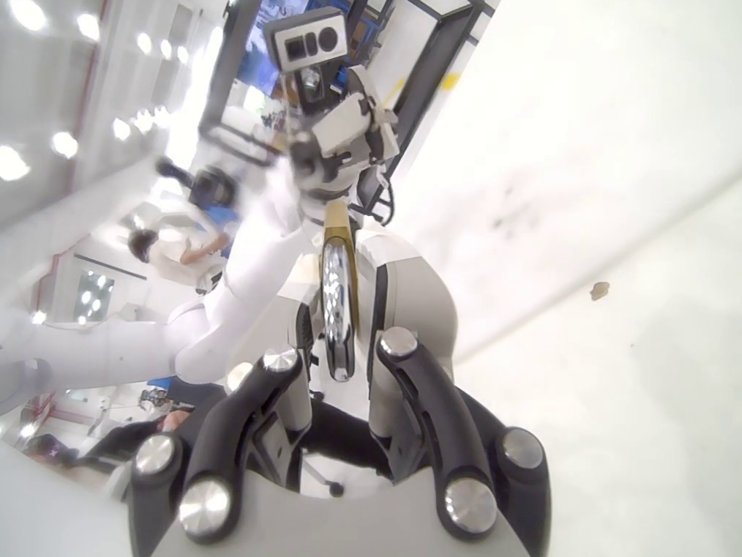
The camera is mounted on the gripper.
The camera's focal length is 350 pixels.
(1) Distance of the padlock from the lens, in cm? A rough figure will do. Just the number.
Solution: 12
